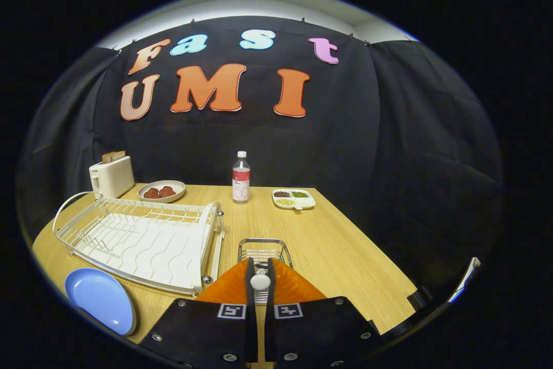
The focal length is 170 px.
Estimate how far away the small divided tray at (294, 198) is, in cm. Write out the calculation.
Actual span ~ 14.5 cm
Edges: (273, 199), (314, 199)
Apparent span = 314 - 273 = 41 px
Distance from the camera = focal length * actual span / apparent span = 170 * 14.5 / 41 = 60.1 cm
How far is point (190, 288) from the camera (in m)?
0.169
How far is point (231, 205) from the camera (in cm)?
53.4
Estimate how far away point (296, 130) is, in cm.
69.3
